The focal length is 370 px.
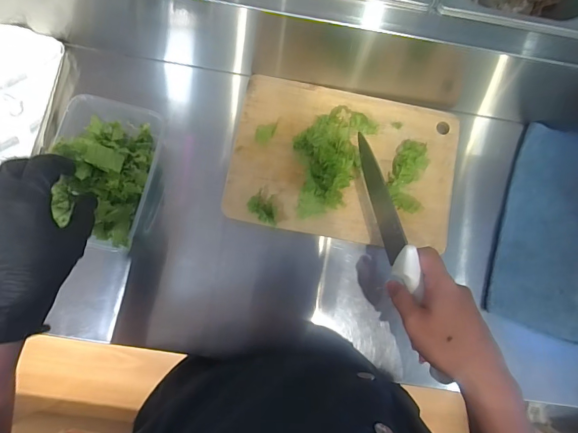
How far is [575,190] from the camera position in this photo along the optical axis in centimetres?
52.4

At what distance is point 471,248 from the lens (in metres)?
0.54

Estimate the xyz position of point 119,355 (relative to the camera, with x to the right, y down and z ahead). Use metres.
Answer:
(-0.562, 0.461, 1.223)

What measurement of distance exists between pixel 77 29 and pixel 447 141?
53.5 centimetres

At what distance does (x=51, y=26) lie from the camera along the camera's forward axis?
490 mm

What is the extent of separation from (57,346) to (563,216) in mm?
1377

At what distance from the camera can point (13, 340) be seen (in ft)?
0.94

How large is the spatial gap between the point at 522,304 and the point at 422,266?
231 mm

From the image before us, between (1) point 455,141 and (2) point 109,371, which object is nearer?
(1) point 455,141

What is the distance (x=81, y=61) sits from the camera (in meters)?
0.52

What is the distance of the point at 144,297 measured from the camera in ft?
1.84

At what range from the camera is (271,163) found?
1.601ft

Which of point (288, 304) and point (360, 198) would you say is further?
point (288, 304)

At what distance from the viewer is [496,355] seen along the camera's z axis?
1.037 feet

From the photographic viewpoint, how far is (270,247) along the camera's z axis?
3.273 feet

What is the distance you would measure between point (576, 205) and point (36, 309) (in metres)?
0.66

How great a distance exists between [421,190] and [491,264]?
0.455 feet

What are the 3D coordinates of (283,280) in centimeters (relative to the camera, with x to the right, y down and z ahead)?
(-1.6, 17.4, 100.1)

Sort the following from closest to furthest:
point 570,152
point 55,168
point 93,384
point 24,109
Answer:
point 55,168 → point 24,109 → point 570,152 → point 93,384

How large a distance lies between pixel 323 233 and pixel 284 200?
6.7cm

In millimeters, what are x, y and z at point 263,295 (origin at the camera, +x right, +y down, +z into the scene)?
(-68, 216, 1005)

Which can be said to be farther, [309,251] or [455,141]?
[309,251]

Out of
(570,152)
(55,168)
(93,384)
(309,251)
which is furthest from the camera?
(93,384)
